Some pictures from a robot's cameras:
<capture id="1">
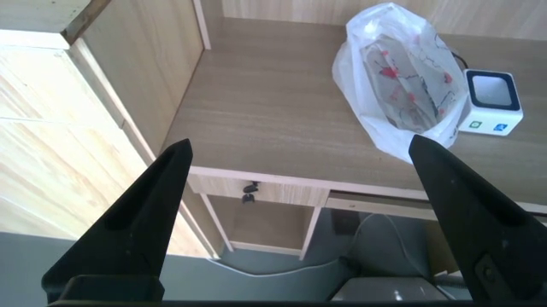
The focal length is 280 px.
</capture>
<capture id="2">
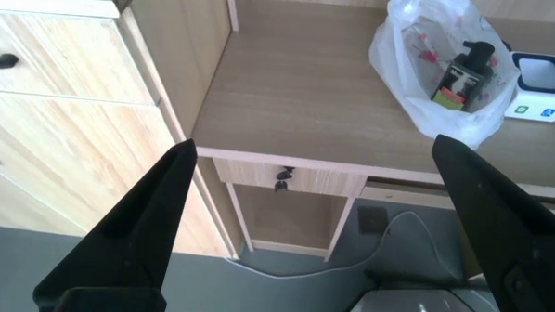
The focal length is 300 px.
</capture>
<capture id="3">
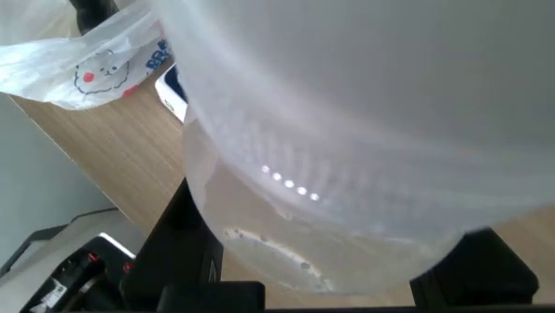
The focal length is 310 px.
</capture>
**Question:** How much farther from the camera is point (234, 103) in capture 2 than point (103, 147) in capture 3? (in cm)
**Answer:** 15.8

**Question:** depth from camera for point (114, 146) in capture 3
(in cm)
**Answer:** 39.9

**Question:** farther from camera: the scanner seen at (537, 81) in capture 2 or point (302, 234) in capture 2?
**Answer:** point (302, 234) in capture 2

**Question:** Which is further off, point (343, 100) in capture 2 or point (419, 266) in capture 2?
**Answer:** point (419, 266) in capture 2

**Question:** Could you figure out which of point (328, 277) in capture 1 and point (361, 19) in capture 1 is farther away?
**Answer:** point (328, 277) in capture 1

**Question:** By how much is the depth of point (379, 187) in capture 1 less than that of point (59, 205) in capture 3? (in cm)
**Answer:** 52.9

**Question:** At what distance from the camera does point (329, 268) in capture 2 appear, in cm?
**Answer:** 103.6

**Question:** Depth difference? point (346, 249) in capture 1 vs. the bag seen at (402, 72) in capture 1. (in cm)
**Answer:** 47.1

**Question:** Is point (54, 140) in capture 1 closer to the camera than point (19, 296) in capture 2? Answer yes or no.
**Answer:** yes

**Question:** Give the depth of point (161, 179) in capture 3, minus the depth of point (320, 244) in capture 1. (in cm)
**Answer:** -68.1

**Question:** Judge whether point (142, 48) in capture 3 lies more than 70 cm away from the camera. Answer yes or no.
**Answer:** no

